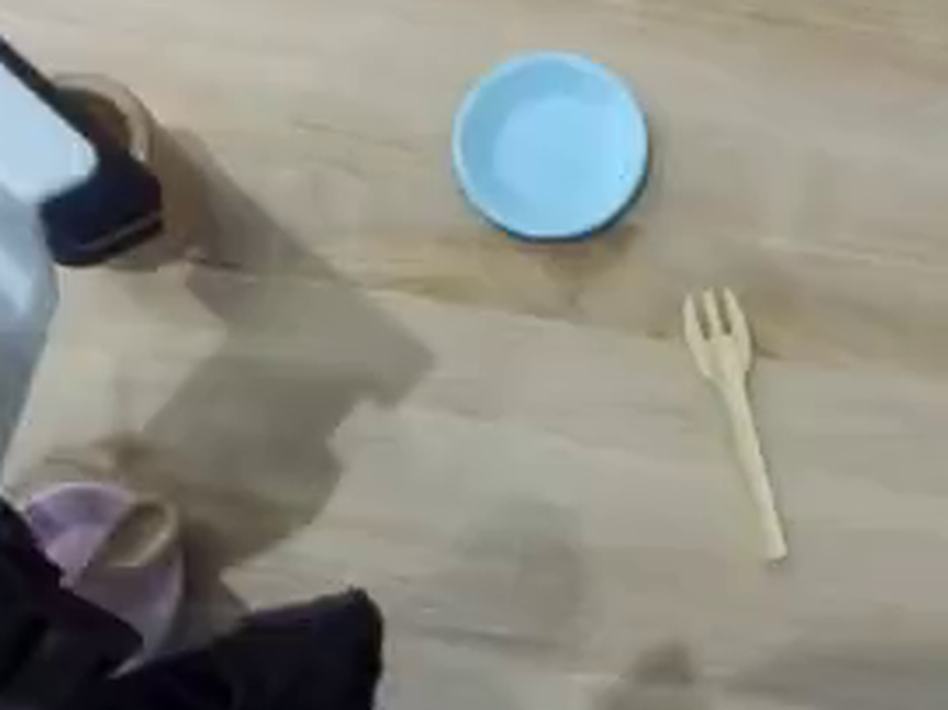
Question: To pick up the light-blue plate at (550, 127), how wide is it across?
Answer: Just about 78 mm.

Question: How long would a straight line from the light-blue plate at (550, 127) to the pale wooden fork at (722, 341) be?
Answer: That's roughly 115 mm.

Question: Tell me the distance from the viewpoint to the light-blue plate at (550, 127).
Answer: It's 528 mm away.

